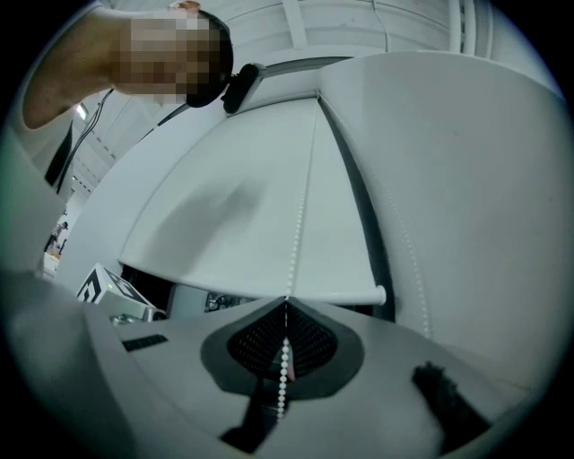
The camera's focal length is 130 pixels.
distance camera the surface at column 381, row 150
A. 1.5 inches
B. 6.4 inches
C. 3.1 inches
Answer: B
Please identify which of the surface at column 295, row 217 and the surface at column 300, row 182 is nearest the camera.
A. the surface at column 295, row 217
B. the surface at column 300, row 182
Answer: A
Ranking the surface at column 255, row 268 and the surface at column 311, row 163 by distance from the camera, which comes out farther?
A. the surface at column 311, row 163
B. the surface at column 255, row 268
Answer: A
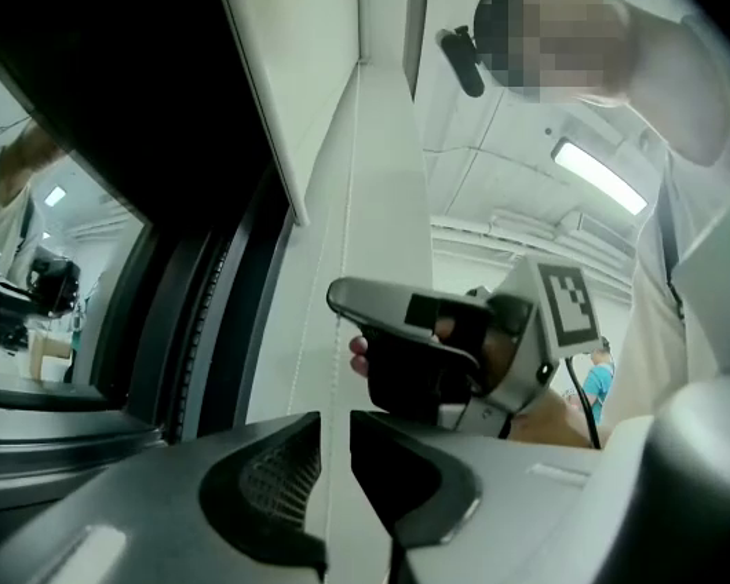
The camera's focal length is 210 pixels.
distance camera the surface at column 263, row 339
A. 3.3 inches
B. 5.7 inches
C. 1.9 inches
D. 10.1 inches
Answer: D
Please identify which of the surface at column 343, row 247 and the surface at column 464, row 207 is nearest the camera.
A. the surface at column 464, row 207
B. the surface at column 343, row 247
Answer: B
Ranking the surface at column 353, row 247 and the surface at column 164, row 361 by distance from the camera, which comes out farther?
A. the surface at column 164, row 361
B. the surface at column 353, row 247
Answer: B
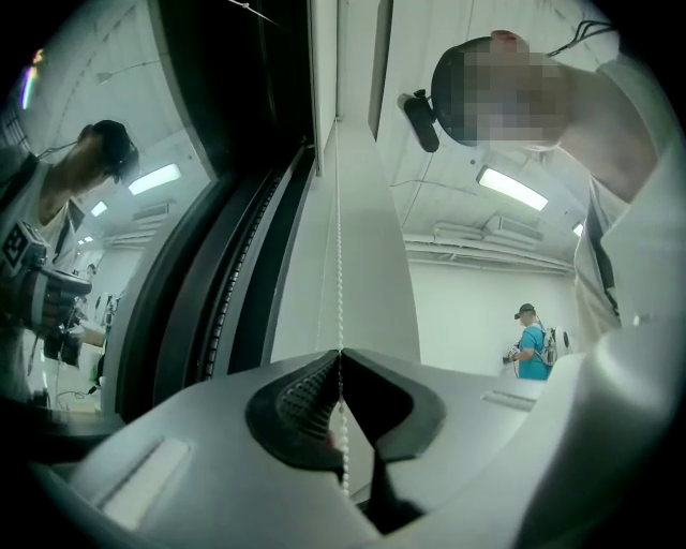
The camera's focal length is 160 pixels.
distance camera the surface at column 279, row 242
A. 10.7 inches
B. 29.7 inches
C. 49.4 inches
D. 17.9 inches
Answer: A
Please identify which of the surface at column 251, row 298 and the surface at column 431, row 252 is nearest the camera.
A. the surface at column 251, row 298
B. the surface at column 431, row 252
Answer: A
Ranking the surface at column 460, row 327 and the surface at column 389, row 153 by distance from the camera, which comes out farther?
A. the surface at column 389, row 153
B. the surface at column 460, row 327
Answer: B
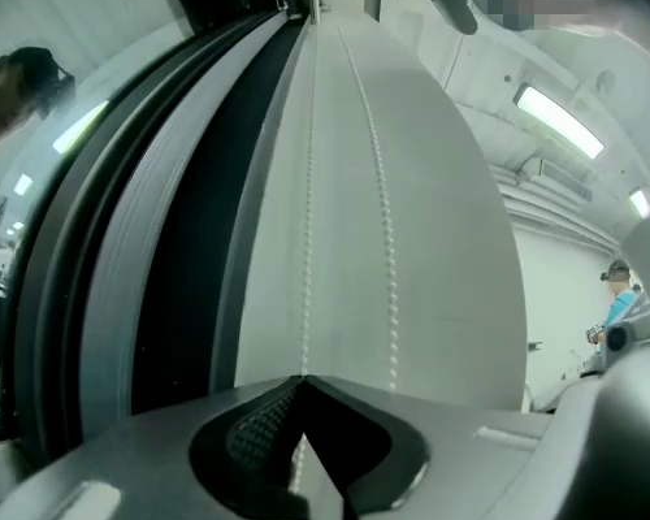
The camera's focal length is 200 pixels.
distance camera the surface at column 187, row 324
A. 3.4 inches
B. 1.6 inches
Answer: A
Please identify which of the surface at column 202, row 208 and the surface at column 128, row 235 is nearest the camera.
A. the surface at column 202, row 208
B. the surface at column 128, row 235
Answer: B
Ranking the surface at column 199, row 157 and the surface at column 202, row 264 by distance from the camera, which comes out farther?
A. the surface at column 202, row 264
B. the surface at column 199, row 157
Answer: B
